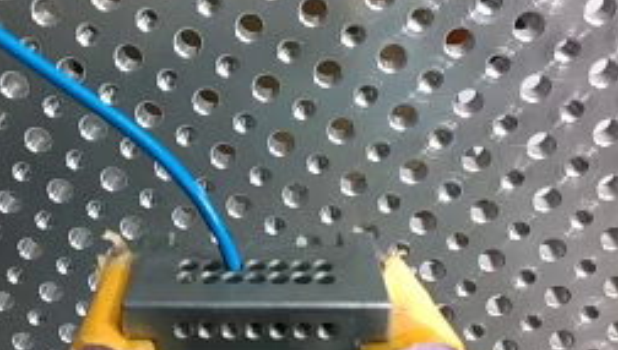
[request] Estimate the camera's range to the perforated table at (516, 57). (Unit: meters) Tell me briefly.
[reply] Approximately 0.232 metres.
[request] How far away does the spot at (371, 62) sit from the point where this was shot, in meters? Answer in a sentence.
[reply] The depth is 0.232 metres.
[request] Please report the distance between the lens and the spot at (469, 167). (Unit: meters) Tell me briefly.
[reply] 0.250 metres.
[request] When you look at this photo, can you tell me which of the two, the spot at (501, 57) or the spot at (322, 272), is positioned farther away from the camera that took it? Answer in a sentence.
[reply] The spot at (501, 57) is farther.
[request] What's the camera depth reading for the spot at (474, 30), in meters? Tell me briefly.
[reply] 0.228 metres from the camera.
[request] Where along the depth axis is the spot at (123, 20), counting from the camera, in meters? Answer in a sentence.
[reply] Its depth is about 0.226 metres.
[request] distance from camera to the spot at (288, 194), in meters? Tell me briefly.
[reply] About 0.256 metres.
